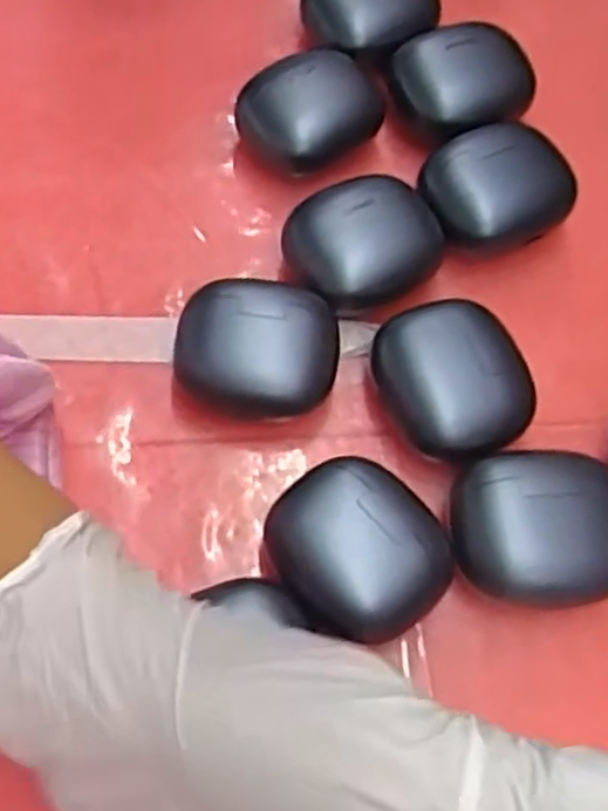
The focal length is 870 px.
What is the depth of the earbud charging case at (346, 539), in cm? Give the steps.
Edges: (301, 478), (420, 621)
Real size ≈ 6.0 cm
Size in pixels = √((420 − 301)² + (621 − 478)²) = 186 px
Distance = focal length × real size ÷ size in pixels = 870 × 6.0 ÷ 186 = 28.1 cm
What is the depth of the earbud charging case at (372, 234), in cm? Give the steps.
Edges: (281, 242), (444, 242)
Real size ≈ 6.2 cm
Size in pixels = 444 − 281 = 163 px
Distance = focal length × real size ÷ size in pixels = 870 × 6.2 ÷ 163 = 33.1 cm
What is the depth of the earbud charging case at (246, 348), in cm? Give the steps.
Edges: (173, 347), (340, 347)
Real size ≈ 6.0 cm
Size in pixels = 340 − 173 = 167 px
Distance = focal length × real size ÷ size in pixels = 870 × 6.0 ÷ 167 = 31.3 cm
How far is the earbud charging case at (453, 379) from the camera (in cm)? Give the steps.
Edges: (374, 379), (533, 380)
Real size ≈ 5.5 cm
Size in pixels = √((533 − 374)² + (380 − 379)²) = 159 px
Distance = focal length × real size ÷ size in pixels = 870 × 5.5 ÷ 159 = 30.1 cm
